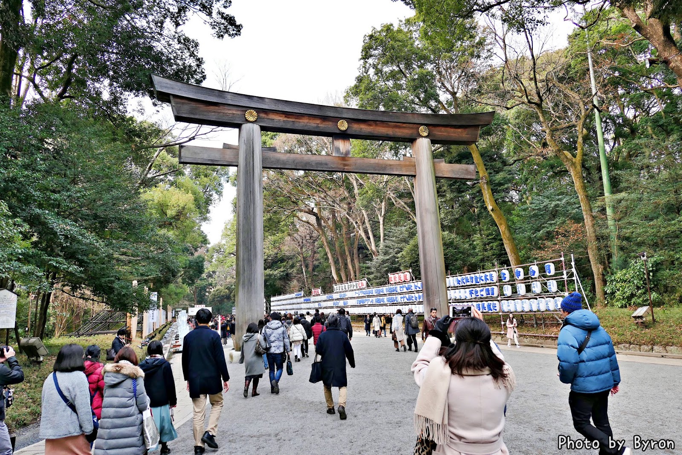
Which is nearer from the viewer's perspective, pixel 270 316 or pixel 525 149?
pixel 270 316

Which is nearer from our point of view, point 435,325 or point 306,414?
point 435,325

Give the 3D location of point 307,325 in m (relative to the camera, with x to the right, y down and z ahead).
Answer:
(-1.29, 3.71, 15.05)

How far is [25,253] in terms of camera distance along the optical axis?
7.95m

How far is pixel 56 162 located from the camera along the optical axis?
370 inches

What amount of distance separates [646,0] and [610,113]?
560 inches

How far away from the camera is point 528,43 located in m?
14.0

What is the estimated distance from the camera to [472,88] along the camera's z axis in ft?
64.6

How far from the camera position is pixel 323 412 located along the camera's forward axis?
224 inches

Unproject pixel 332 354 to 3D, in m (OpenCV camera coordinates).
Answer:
(-0.11, 1.75, 5.46)

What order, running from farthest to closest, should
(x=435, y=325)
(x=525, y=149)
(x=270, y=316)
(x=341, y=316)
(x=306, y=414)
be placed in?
(x=525, y=149) → (x=341, y=316) → (x=270, y=316) → (x=306, y=414) → (x=435, y=325)

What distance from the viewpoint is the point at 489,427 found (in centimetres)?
212

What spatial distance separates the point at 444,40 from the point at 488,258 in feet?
44.4

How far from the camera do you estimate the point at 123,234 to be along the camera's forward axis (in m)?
12.3

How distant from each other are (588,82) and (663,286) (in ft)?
30.1

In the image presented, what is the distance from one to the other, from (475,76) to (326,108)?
12.9 m

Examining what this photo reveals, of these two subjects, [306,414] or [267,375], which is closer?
[306,414]

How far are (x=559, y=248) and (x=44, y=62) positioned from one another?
2085 cm

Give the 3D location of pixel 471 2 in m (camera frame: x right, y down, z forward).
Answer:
(3.31, -5.69, 10.00)

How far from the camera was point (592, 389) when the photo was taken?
3283 millimetres

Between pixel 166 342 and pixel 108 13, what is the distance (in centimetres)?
1621

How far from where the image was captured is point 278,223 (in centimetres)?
3216

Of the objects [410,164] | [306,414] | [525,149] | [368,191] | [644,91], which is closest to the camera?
[306,414]
